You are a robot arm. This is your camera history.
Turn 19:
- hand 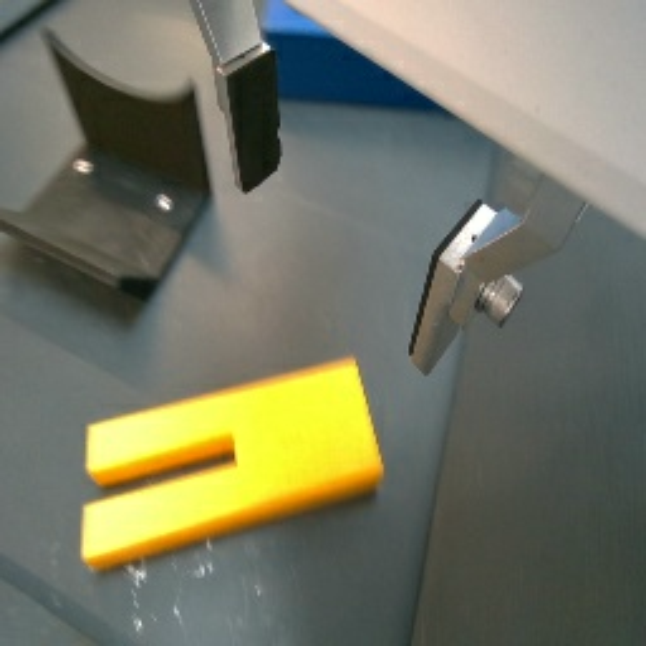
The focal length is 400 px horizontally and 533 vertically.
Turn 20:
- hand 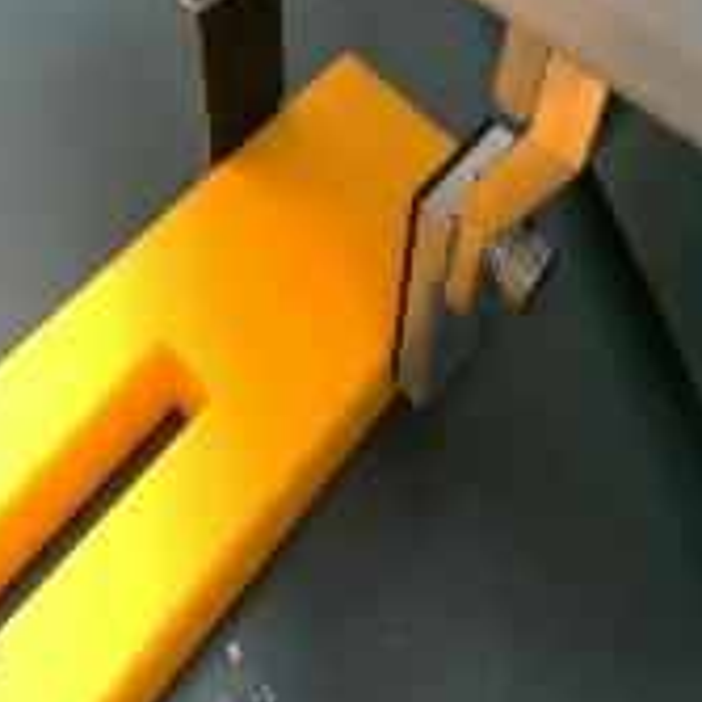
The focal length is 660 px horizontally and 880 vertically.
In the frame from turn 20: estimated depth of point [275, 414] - 5.3 inches.
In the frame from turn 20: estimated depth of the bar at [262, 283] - 5.8 inches.
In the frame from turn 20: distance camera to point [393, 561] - 5.3 inches.
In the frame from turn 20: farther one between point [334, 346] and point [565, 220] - Point [565, 220].
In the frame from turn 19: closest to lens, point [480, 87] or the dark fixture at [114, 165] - Point [480, 87].
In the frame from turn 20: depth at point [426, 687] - 4.9 inches.
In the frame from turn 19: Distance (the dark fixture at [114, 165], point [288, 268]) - 6.3 inches.
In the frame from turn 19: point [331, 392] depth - 8.9 inches.
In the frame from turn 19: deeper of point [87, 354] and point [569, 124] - Point [87, 354].
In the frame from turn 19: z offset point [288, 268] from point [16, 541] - 3.4 inches.
